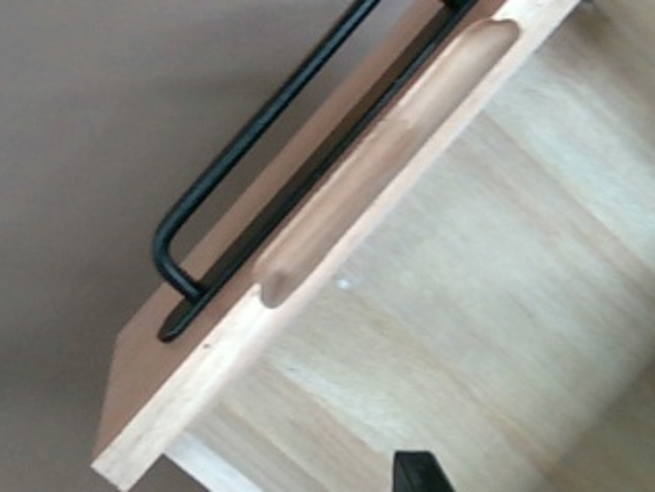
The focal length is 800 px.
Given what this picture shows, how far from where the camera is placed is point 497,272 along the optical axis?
0.396 meters

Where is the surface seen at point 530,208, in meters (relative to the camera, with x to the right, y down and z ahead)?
(0.094, -0.018, 0.393)

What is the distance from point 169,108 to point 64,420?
24.5 cm

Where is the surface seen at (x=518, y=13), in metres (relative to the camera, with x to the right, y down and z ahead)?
(0.058, -0.072, 0.251)

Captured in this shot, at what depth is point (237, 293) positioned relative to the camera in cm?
25.7

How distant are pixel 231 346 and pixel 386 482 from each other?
181mm

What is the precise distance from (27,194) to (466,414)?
33.3 centimetres

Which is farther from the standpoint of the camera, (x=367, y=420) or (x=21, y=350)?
(x=21, y=350)

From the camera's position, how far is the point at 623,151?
39.5cm

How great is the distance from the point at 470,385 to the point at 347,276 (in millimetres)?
82

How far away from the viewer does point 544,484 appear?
0.418 meters

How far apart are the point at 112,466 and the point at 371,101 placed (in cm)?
15.4

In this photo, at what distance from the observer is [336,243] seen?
25.0 centimetres

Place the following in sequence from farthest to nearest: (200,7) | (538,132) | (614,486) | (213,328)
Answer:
(200,7)
(614,486)
(538,132)
(213,328)

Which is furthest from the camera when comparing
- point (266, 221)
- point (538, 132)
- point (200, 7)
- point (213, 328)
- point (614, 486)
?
point (200, 7)

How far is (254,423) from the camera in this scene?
377 millimetres

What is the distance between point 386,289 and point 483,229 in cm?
5.3

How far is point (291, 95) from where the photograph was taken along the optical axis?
0.305 m

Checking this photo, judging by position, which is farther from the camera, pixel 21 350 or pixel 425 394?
pixel 21 350

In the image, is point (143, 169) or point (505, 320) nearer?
point (505, 320)

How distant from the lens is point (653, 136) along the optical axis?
1.292ft

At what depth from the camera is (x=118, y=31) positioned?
53.7cm

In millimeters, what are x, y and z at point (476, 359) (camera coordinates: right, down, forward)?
(70, 53, 402)
